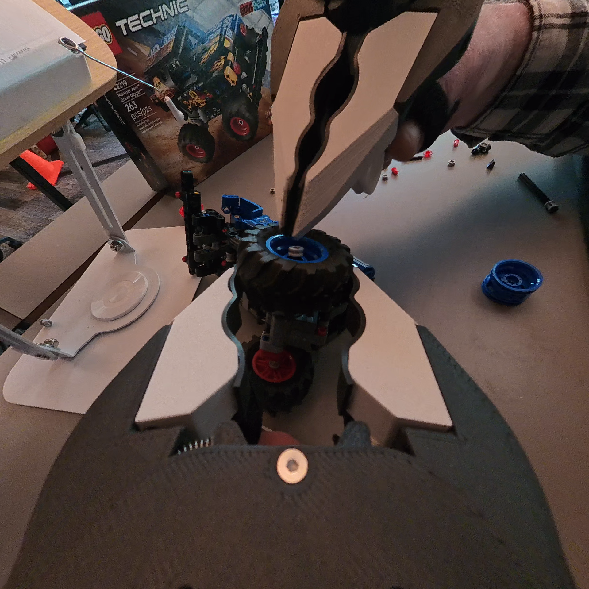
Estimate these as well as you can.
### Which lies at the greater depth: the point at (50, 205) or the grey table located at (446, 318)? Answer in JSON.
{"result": "point at (50, 205)"}

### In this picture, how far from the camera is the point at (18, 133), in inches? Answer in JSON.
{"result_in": 6.0}

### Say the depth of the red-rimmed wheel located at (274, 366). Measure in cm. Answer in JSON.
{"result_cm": 15.0}

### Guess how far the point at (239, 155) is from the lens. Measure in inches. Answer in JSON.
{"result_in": 16.4}

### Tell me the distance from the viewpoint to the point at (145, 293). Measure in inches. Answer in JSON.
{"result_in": 10.3}

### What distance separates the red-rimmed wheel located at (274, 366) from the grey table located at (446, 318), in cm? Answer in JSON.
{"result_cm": 14.2}

